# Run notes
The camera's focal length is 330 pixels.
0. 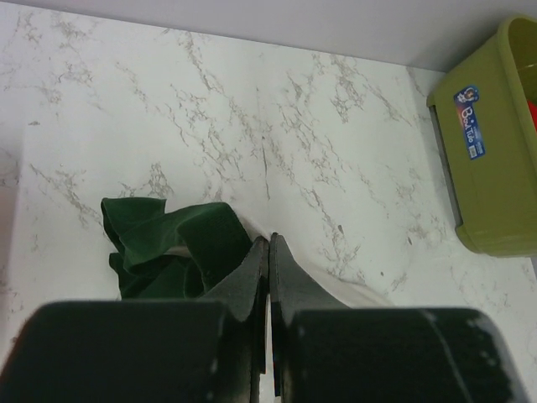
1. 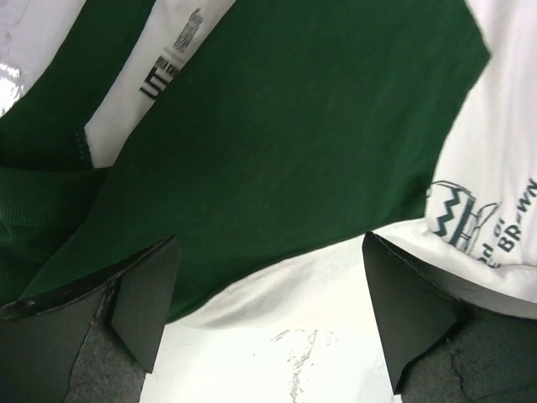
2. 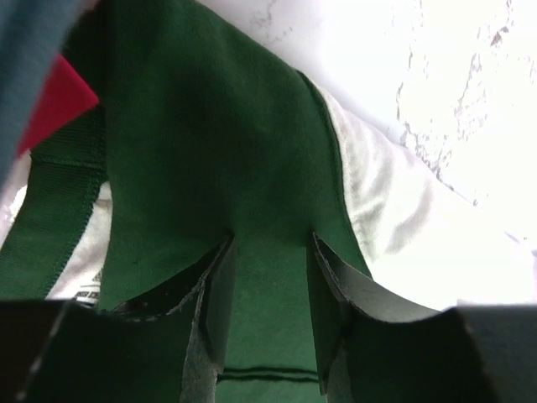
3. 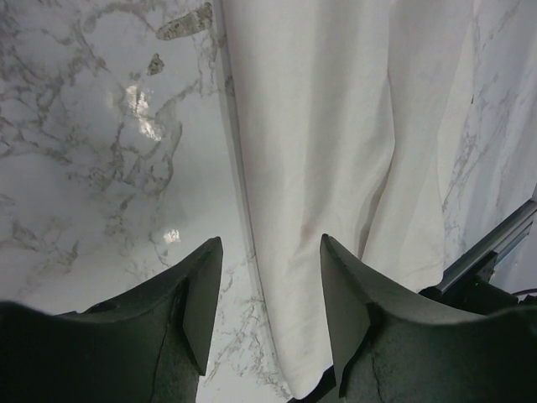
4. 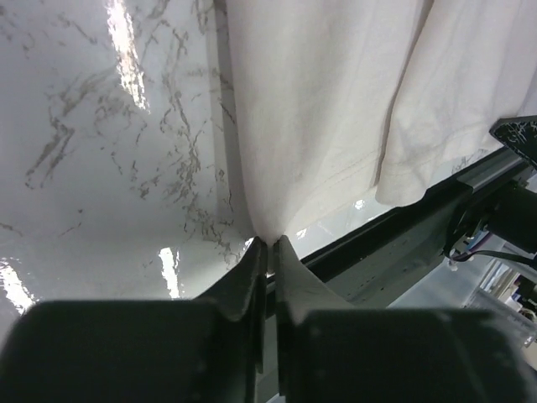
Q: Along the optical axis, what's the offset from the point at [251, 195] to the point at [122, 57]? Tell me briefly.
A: Around -49 mm, I think.
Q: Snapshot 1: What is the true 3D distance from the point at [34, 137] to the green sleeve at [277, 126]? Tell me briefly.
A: Straight line: 121 mm.
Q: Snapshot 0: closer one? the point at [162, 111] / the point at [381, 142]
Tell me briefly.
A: The point at [162, 111], it seems.
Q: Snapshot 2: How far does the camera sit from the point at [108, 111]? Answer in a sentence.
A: Its depth is about 111 mm.
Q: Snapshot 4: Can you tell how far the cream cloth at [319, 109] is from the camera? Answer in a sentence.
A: It's about 127 mm away.
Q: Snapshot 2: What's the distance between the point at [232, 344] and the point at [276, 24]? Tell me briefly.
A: 157 mm
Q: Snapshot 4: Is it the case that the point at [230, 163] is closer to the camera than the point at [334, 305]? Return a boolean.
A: false
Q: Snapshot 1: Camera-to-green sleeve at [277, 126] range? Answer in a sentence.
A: It's 198 mm away.
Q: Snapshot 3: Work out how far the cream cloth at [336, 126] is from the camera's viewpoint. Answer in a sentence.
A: Its depth is about 204 mm.
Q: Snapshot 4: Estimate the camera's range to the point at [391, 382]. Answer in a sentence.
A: It's 29 mm away.
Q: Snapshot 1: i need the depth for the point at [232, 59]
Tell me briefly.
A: About 174 mm.
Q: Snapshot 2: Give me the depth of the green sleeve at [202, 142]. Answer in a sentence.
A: That's 122 mm.
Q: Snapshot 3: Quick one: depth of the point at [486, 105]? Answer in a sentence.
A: I'd say 334 mm.
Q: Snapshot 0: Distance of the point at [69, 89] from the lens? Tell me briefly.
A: Depth: 425 mm.
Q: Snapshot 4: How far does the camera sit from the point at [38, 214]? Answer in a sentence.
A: It's roughly 88 mm from the lens.
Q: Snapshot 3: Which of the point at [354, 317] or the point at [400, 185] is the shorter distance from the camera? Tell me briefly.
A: The point at [354, 317].
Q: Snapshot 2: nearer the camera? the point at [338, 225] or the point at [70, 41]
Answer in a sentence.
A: The point at [70, 41] is nearer the lens.
